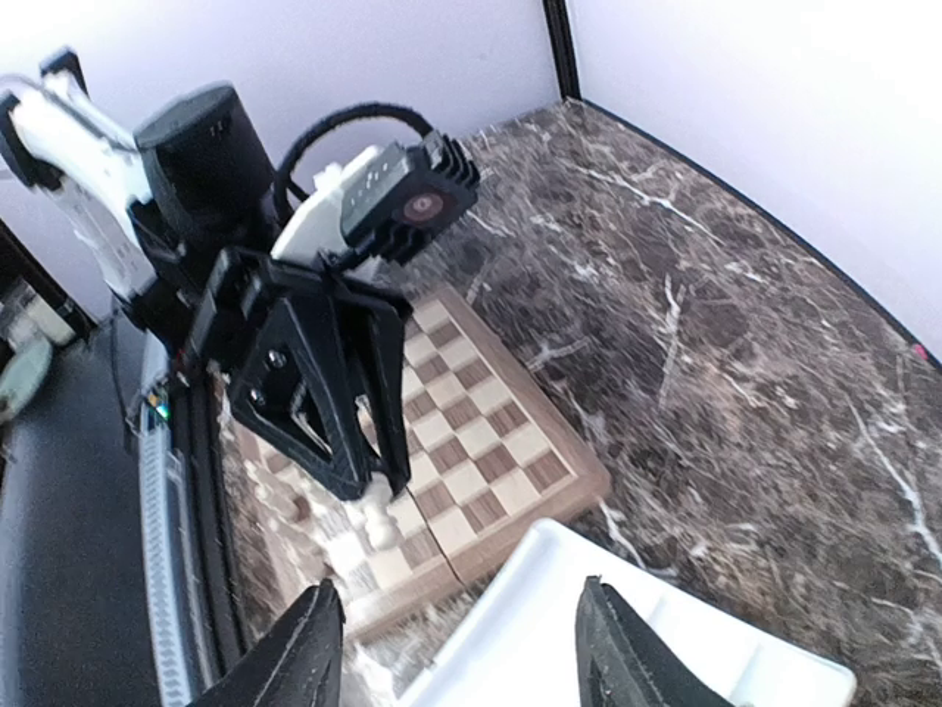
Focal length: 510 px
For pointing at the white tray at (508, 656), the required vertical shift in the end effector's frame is down.
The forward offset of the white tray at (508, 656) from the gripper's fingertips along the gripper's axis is 5 inches.
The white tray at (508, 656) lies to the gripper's right.
